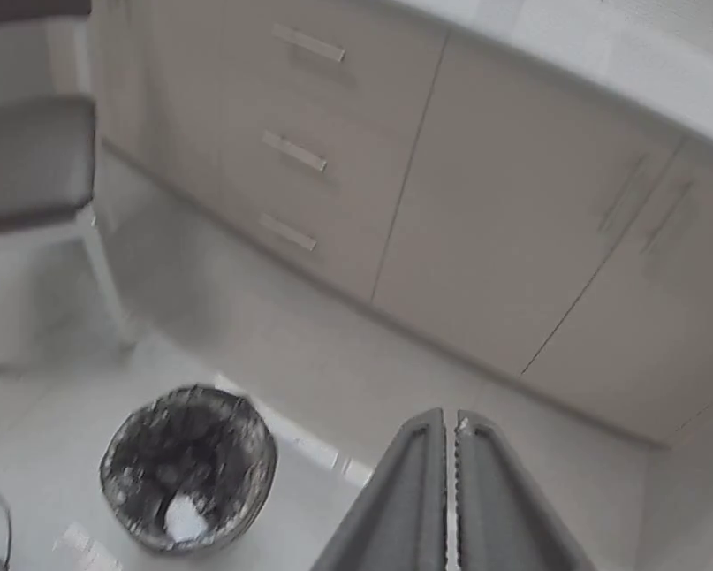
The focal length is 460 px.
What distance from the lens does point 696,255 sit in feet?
1.96

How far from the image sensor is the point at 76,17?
757 millimetres

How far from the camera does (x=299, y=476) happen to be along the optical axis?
0.94 meters

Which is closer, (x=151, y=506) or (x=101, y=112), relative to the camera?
(x=151, y=506)

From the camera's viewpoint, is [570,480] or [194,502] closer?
[194,502]

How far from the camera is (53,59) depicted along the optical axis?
1.19 m

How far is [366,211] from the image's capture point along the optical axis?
2.958 feet

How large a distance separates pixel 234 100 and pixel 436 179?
46.6 cm

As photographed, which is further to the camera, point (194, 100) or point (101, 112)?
point (101, 112)

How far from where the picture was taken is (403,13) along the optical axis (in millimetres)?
591

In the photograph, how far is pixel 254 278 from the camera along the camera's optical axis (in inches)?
48.37

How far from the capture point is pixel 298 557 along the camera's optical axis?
2.761 ft

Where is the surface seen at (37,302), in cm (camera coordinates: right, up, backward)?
(-78.9, -7.5, -105.5)

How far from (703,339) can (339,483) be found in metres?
0.76

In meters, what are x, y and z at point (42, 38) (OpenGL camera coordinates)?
(-0.995, 0.677, -1.144)

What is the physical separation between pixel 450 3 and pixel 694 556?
107.4 cm

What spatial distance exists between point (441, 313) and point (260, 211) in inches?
19.08

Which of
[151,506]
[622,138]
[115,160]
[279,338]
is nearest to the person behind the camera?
[622,138]

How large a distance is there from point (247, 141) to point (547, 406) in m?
0.95

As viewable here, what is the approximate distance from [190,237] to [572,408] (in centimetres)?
112.1

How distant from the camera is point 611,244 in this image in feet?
2.18

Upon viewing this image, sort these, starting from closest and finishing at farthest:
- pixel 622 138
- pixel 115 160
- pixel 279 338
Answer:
1. pixel 622 138
2. pixel 279 338
3. pixel 115 160

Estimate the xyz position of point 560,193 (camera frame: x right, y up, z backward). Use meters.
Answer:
(0.317, 0.137, -0.655)
